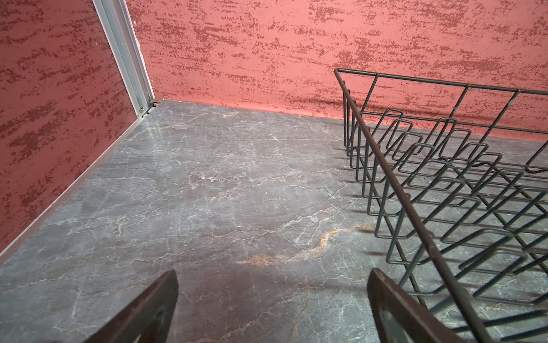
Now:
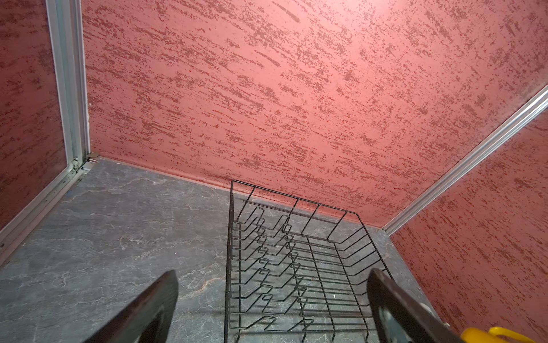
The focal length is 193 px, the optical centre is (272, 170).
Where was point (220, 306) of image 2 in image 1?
[364, 279]
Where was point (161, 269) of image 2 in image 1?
[249, 215]
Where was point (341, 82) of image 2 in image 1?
out of view
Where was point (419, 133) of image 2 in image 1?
out of view
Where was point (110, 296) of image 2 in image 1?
[179, 252]
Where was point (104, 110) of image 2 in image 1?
[150, 26]
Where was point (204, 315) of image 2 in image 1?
[339, 294]
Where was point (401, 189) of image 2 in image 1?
out of view
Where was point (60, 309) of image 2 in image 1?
[112, 267]
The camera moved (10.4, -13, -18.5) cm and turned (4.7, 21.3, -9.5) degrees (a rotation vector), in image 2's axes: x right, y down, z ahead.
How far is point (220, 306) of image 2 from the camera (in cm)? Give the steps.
In image 1: (364, 279)
Lens distortion: small, but non-square pixels can throw off triangulation
Estimated depth: about 38.6 cm
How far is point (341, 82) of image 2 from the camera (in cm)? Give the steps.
In image 1: out of view, so can't triangulate
Estimated depth: about 48.8 cm
